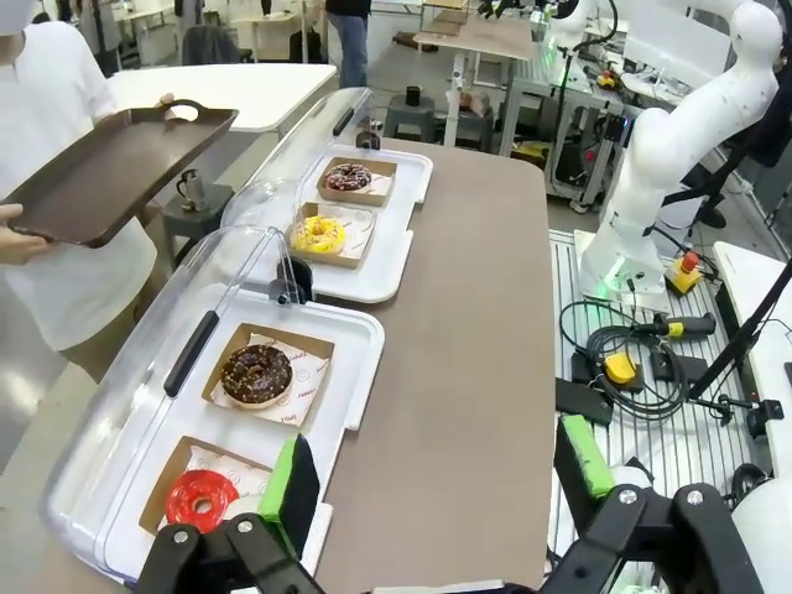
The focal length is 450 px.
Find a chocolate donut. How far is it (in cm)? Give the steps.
Pixel: (348, 176)
Opposite edges: (327, 176), (370, 176)
Span in pixels = 370 − 327 = 43 px
Real span ≈ 8.5 cm
Depth = focal length × real span / span in pixels = 450 × 8.5 / 43 = 89.0 cm
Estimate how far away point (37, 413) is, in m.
1.402
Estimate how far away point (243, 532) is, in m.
0.089
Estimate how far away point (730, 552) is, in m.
0.061
